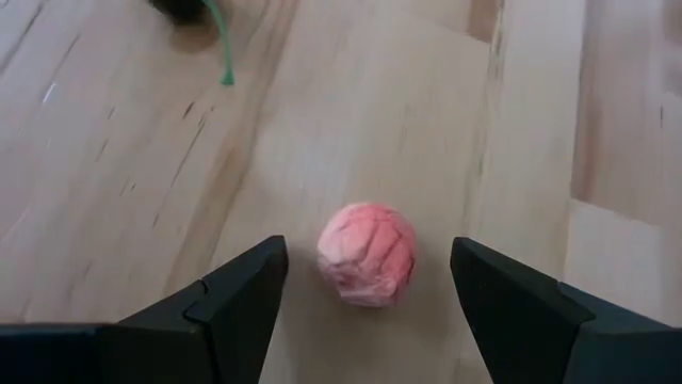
Please report the distance between the lens and the pink berry @ (368, 254). roughly 0.088 m
How wide is the pink berry @ (368, 254) from the gripper's point of view? roughly 0.026 m
